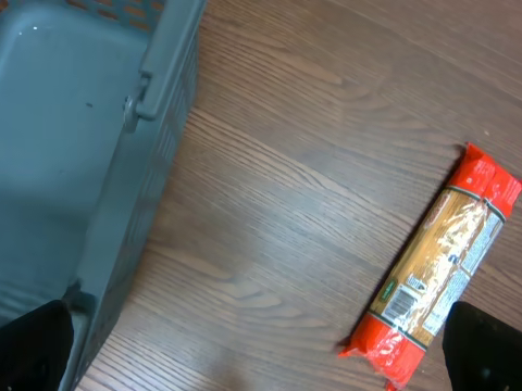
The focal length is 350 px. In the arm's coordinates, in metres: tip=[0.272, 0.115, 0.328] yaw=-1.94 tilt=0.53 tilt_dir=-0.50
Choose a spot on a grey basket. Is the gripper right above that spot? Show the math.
Grey basket: at (49, 82)
Where the gripper would land: (230, 243)
Gap right in the image ≈ -0.217 m
Gap up in the image ≈ 0.187 m
Image right, in the arm's axes = (cos(yaw), sin(yaw)) = (cos(-1.94), sin(-1.94)) = (-0.361, -0.933)
Image up, in the arm's axes = (-sin(yaw), cos(yaw)) = (0.933, -0.361)
Move = gap right · image right + gap up · image up = -0.217 · (-0.361, -0.933) + 0.187 · (0.933, -0.361) = (0.253, 0.135) m
Goal = tip + move = (0.272, 0.115) + (0.253, 0.135) = (0.525, 0.250) m
Length of the move = √(0.253² + 0.135²) = 0.287 m
Lined up (within 0.02 m)? 0.287 ≥ 0.02, so no
